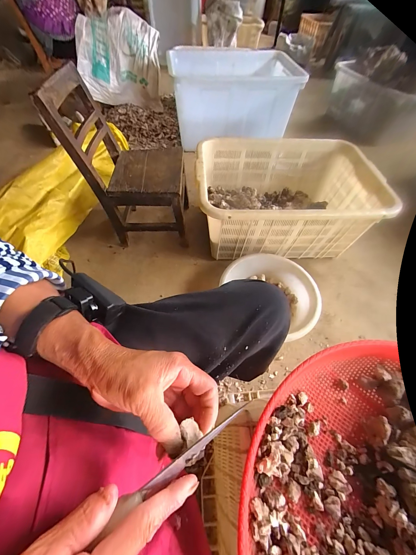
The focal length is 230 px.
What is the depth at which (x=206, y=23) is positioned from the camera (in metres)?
1.759

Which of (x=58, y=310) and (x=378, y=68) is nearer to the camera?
(x=58, y=310)

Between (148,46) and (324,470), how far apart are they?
1.850 meters

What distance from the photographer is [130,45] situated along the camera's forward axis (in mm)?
1214

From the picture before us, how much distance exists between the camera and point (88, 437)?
221 mm

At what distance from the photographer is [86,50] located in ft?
3.930

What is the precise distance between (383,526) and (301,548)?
0.115 m

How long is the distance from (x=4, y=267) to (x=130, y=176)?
63.9cm

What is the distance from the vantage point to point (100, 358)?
0.204m

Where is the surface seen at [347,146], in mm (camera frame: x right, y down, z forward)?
(536, -504, 873)

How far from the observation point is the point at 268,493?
1.022ft

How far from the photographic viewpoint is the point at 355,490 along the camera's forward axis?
1.090 ft

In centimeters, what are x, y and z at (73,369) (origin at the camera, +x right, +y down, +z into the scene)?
(-12.6, 8.6, 21.2)

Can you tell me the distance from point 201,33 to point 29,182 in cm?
208.5

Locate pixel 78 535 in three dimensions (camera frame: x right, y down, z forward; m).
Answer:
(-0.084, 0.167, 0.146)

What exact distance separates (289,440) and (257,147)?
0.931 metres

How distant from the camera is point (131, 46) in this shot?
1215 millimetres

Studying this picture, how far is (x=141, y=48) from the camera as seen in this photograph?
1.238 m

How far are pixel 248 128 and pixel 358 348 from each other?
1.339m

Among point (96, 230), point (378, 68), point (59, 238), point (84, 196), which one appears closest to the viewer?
point (59, 238)

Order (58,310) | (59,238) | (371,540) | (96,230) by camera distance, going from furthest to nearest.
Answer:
(96,230)
(59,238)
(371,540)
(58,310)

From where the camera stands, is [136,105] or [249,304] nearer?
[249,304]

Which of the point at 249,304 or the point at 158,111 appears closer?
the point at 249,304
